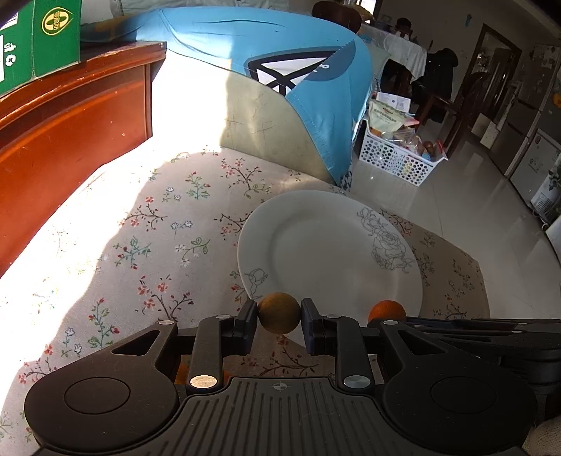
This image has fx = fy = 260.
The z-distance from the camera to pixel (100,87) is 22.6 cm.
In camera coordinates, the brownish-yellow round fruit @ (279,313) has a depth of 14.0 cm.
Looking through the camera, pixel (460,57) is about 262.7 cm away.
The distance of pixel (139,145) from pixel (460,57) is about 472.8 cm.
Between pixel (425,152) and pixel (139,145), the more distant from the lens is pixel (425,152).
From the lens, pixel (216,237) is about 26.6 cm away.
